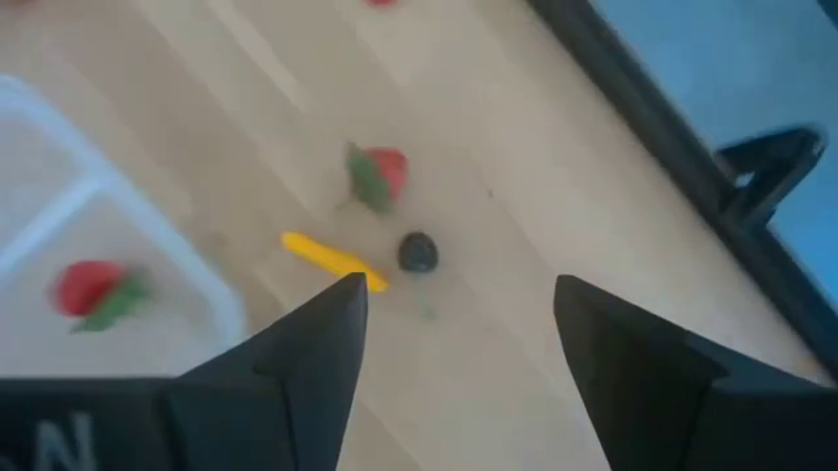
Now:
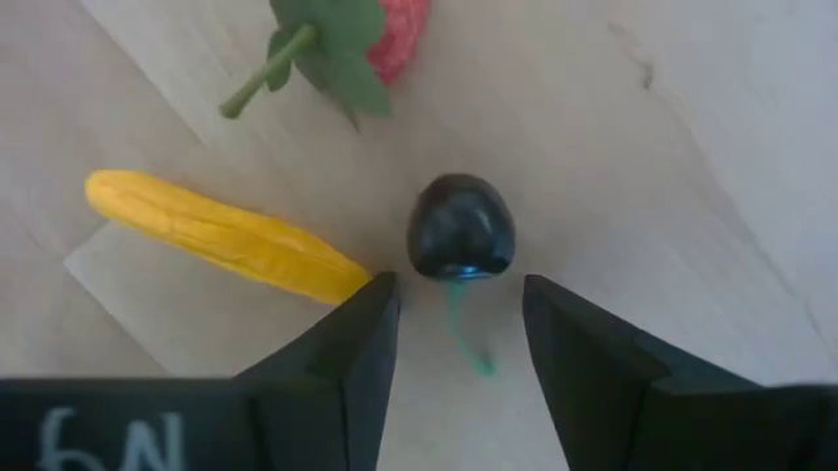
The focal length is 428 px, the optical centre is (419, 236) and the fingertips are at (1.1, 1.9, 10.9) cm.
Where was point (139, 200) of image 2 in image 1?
[300, 244]
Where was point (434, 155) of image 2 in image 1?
[409, 227]
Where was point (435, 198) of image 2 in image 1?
[408, 241]
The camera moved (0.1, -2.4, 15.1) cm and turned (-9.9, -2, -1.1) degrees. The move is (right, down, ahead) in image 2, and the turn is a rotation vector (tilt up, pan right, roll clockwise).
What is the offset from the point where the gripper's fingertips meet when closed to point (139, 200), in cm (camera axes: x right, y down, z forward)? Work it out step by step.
Same point in image 1: (300, 244)
Lens distortion: small
Corrected for the turn = (300, 244) rotated by (9.9, 2, 1.1) degrees = (315, 168)
Parallax in x = 315 - 139 = 176 px
Pixels from centre = 315 - 419 = -104 px
Depth = (focal length * move right - pixels from centre * move ahead) / parallax = (428 * 0.1 - (-104) * 15.1) / 176 = (42.8 - (-1570.4)) / 176 = 1613.2 / 176 = 9.2 cm
Right of the camera = (x - centre x) * depth / focal length = (139 - 419) * 9.2 / 428 = -6.0 cm
Down from the camera = (y - centre y) * depth / focal length = (200 - 236) * 9.2 / 428 = -0.8 cm
Offset = (right, down, depth) - fingertips = (-6.0, -0.8, 9.2) - (1.1, 1.9, 10.9) = (-7.1, -2.7, -1.7) cm
If I closed now, would that point be between the fingertips? no
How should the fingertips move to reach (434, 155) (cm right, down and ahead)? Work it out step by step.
Same point in image 1: (409, 227)
Lens distortion: small
Corrected for the turn = (409, 227) rotated by (9.9, 2, 1.1) degrees = (425, 152)
Parallax in x = 425 - 434 = -9 px, too small to triangulate
Estimated depth ≈ 11.3 cm
Right of the camera = (x - centre x) * depth / focal length = (434 - 419) * 11.3 / 428 = 0.4 cm
Down from the camera = (y - centre y) * depth / focal length = (155 - 236) * 11.3 / 428 = -2.1 cm
Offset = (right, down, depth) - fingertips = (0.4, -2.1, 11.3) - (1.1, 1.9, 10.9) = (-0.7, -4.0, 0.4) cm
If I closed now, would that point be between the fingertips? no
